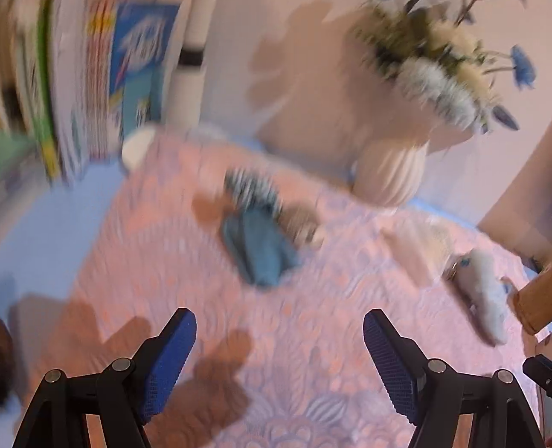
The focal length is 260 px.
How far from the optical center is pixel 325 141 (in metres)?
0.400

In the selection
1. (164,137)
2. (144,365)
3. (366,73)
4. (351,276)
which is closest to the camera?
(144,365)

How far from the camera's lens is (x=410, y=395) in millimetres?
59

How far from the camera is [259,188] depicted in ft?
0.665

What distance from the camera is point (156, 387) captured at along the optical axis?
65 mm

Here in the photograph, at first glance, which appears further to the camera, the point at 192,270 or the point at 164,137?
the point at 164,137

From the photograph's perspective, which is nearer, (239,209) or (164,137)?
(239,209)

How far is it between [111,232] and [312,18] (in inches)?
13.85

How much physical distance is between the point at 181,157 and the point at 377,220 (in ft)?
0.821

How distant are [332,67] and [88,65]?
312 millimetres

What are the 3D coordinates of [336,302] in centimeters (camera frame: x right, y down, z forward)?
(5.3, 6.8, 21.7)

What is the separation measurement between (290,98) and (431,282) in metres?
0.311

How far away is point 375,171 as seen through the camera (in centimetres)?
31.1

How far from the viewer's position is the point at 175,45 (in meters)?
0.270

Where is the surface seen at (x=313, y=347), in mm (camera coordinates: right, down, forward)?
(28, 93, 182)

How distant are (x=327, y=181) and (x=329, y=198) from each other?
0.157 ft

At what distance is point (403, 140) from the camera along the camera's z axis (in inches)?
11.18

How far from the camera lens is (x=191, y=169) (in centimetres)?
26.6

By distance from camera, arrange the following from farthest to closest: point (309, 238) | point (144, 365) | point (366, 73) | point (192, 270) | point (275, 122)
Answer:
point (275, 122) → point (366, 73) → point (309, 238) → point (192, 270) → point (144, 365)

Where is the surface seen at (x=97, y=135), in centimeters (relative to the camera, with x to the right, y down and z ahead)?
(-22.4, -11.5, 26.2)

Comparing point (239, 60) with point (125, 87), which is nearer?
point (125, 87)

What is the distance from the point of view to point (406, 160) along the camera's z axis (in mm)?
288

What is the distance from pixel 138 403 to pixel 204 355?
10.5 centimetres
